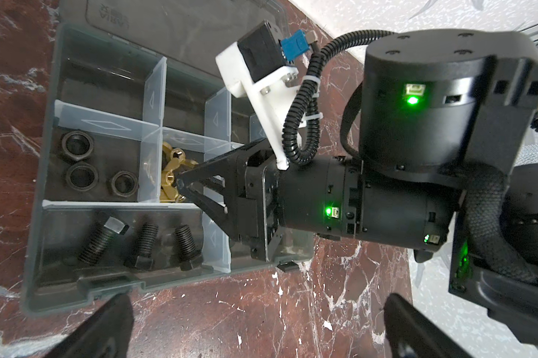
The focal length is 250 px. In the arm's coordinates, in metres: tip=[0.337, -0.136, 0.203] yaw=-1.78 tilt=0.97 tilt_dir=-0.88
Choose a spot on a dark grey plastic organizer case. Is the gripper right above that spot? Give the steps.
Dark grey plastic organizer case: pixel (155, 7)
Going straight down, the gripper lands at: (125, 267)
Error right in the image ≈ 0.005 m
Error up in the image ≈ 0.267 m
Image right, in the arm's axes = (cos(yaw), sin(yaw)) = (cos(-1.78), sin(-1.78)) = (-0.208, -0.978)
Image up, in the arm's axes = (-sin(yaw), cos(yaw)) = (0.978, -0.208)
Move = error right × image right + error up × image up = 0.005 × (-0.208, -0.978) + 0.267 × (0.978, -0.208) = (0.260, -0.060) m
Goal = tip + move = (0.337, -0.136) + (0.260, -0.060) = (0.597, -0.196) m
Distance to move = √(0.260² + (-0.060)²) = 0.267 m
Lined up (within 0.02 m)? 0.267 ≥ 0.02, so no
